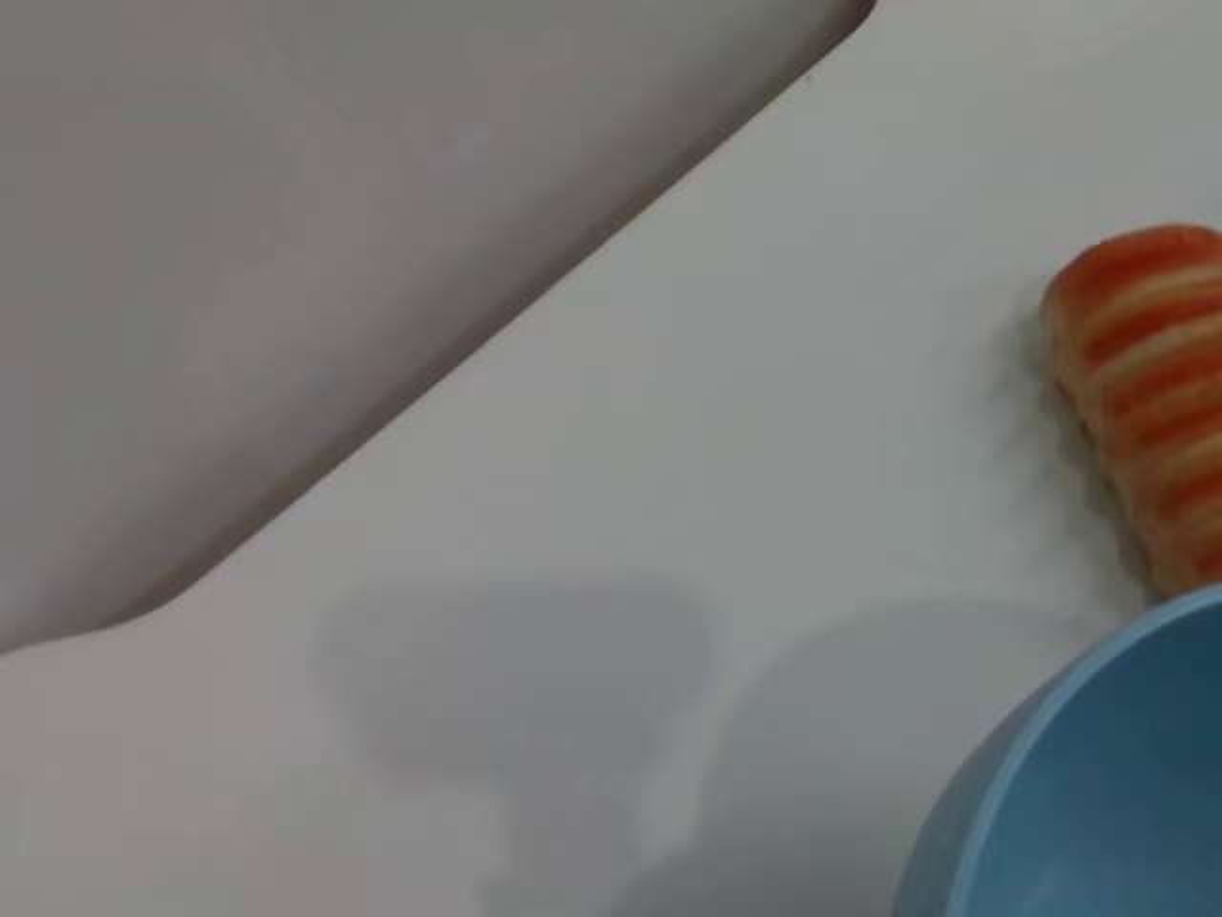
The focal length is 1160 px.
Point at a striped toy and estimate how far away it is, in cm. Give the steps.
Location: (1158, 383)
Endpoints: (1131, 234), (1131, 530)
Apparent span = 530 - 234 = 296 px
True span ~ 8.0 cm
Depth = focal length * true span / apparent span = 1160 * 8.0 / 296 = 31.4 cm
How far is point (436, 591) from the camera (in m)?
0.321
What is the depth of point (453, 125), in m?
0.326
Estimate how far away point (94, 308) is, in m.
0.279
